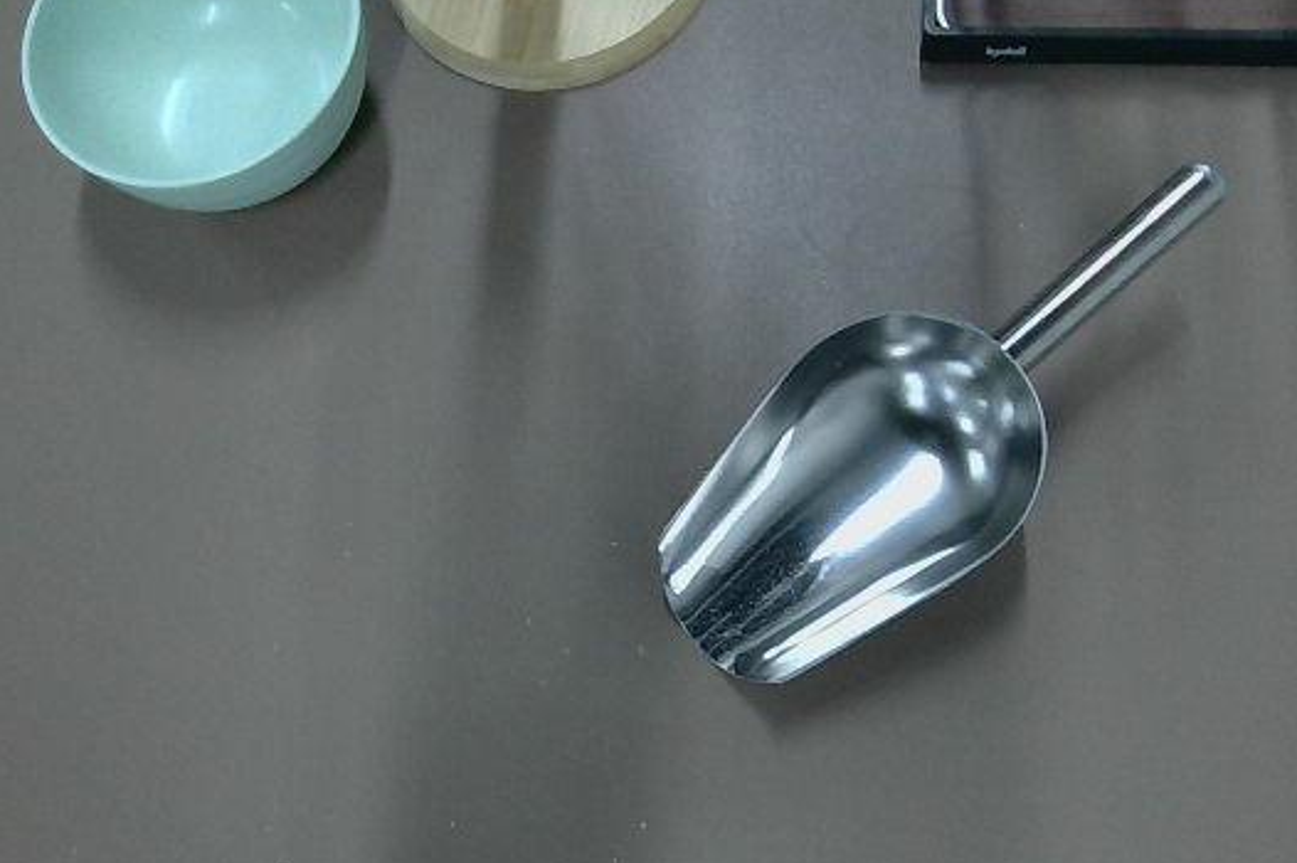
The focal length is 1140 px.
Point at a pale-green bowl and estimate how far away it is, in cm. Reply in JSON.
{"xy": [193, 87], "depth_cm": 48.7}
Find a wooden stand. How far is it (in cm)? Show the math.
Position in the image: (516, 30)
Opposite edges: (410, 30), (676, 30)
Size in the image = 676 - 410 = 266 px
True size ≈ 11.3 cm
Distance = focal length * true size / size in the image = 1140 * 11.3 / 266 = 48.4 cm
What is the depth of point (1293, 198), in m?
0.442
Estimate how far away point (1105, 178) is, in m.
0.451
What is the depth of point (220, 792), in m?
0.428
